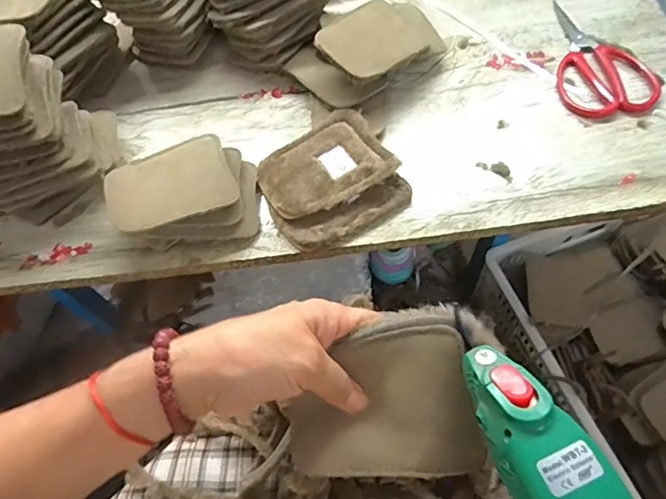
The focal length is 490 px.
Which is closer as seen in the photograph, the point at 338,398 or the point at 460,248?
the point at 338,398

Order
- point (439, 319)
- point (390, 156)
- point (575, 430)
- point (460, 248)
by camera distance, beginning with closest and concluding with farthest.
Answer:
1. point (575, 430)
2. point (439, 319)
3. point (390, 156)
4. point (460, 248)

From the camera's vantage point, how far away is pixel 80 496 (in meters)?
0.277

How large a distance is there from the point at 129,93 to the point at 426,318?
0.505m

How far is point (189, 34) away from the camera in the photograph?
562 mm

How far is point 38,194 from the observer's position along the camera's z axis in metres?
0.471

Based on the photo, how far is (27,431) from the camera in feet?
0.826

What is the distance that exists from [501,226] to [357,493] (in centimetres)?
26.9

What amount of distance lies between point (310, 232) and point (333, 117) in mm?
138

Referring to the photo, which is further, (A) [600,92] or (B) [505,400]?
(A) [600,92]

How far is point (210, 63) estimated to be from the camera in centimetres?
61.3

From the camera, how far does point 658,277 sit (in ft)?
2.706

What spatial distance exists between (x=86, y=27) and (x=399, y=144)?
0.374 meters

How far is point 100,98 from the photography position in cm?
60.2

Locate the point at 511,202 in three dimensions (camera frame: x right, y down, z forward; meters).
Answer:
(0.173, -0.046, 0.479)

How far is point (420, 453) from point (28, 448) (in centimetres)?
20.9

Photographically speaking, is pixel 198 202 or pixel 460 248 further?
pixel 460 248

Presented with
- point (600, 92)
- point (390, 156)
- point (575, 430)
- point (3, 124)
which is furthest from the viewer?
point (600, 92)

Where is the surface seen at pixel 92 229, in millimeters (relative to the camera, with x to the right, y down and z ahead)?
(-244, -21, 497)

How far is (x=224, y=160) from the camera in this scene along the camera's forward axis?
47.5 centimetres

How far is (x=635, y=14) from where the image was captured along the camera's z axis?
0.602 metres

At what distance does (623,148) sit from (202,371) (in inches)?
18.56

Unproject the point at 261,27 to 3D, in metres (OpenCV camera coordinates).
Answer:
(-0.078, -0.241, 0.533)
